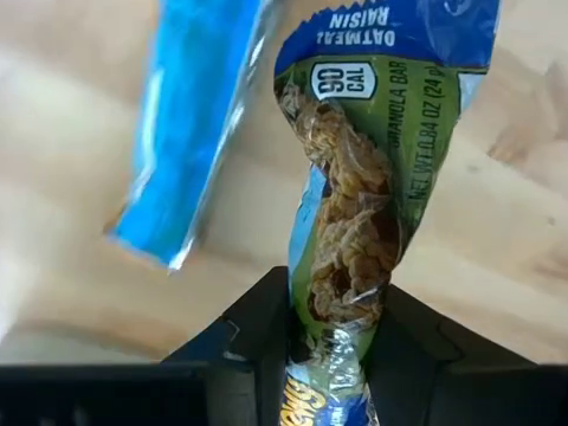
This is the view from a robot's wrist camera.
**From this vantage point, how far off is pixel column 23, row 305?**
about 16.8 centimeters

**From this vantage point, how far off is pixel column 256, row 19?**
about 10.9 centimeters

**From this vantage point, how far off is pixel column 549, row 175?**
about 16.1 centimeters

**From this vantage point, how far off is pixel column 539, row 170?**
about 16.0 centimeters

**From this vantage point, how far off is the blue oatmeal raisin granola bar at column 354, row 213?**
about 7.0 centimeters

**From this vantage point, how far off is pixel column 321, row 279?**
about 7.5 centimeters

